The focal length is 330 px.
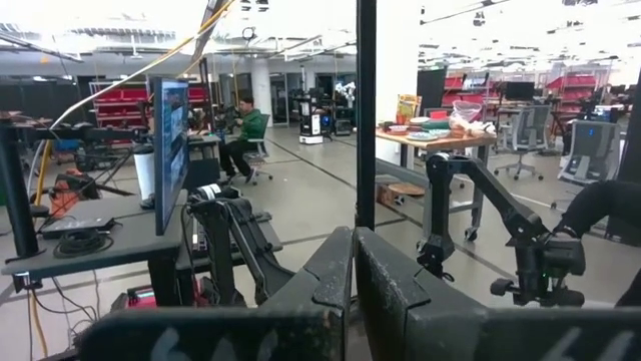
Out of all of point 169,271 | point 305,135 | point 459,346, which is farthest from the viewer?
point 305,135

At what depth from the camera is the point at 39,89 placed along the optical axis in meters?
4.211

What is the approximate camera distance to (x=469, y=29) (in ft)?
15.035

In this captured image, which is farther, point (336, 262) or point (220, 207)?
point (220, 207)

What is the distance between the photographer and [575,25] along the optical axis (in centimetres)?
435.9

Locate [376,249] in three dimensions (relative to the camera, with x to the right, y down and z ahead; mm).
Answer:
(14, 17, 86)

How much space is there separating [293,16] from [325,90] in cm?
120.6

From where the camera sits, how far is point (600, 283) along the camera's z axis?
2.423 meters

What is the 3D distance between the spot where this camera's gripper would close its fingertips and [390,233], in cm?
321.6

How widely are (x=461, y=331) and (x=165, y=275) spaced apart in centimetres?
115.5

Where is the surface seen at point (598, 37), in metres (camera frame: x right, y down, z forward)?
(3.721, -1.973, 4.345)

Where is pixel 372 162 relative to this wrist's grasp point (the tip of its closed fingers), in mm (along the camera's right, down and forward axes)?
(104, -67, 650)

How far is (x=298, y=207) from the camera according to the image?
3915 mm

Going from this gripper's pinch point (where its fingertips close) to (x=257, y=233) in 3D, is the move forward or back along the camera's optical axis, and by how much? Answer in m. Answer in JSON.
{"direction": "forward", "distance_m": 0.489}

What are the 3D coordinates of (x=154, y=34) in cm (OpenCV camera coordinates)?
(-236.6, -208.9, 451.1)

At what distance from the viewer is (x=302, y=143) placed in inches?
219.83

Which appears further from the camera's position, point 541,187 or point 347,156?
point 347,156

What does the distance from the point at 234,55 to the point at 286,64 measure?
0.804 m

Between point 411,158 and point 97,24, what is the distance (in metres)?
4.453

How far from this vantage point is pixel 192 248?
108.5 centimetres

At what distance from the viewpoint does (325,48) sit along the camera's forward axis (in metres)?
5.007

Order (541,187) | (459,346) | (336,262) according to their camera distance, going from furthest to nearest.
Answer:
1. (541,187)
2. (336,262)
3. (459,346)

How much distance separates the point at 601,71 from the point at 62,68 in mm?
7514

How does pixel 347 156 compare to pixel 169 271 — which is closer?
pixel 169 271

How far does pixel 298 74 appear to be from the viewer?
5.216m

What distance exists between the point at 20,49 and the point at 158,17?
5.964ft

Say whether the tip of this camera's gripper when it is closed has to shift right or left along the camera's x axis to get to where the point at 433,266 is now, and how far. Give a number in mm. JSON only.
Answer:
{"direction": "right", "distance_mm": 316}
